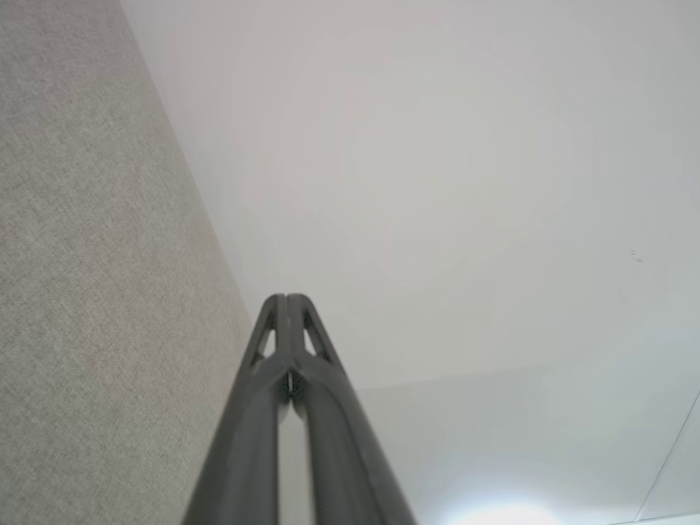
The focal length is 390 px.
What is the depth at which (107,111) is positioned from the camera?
242mm

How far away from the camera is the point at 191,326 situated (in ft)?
1.000

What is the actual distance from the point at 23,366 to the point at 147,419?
94 millimetres

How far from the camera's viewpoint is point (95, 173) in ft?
0.710

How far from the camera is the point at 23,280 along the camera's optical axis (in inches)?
6.12

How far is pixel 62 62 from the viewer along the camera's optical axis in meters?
0.204

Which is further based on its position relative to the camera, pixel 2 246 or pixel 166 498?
pixel 166 498

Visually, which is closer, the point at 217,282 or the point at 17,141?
the point at 17,141

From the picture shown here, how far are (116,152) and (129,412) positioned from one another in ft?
0.557

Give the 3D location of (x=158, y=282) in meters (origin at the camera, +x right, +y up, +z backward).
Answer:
(-0.139, -0.015, -0.267)

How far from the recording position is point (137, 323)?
23.3 centimetres

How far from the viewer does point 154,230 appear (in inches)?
10.80

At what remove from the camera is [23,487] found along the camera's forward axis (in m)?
0.144

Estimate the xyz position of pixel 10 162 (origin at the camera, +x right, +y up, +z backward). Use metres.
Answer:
(-0.159, 0.047, -0.157)

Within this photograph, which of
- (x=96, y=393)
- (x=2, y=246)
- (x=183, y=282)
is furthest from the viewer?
(x=183, y=282)

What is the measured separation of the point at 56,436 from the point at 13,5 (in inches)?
8.84

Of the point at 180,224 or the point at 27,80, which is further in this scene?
the point at 180,224

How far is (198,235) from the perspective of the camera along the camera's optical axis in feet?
1.195

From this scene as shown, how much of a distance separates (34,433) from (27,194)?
0.111 metres

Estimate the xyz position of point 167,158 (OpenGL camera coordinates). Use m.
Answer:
(-0.164, 0.095, -0.328)

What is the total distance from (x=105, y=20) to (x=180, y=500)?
35.6cm

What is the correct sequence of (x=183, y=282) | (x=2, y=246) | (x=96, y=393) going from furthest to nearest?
(x=183, y=282)
(x=96, y=393)
(x=2, y=246)

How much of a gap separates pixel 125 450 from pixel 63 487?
4.3 cm
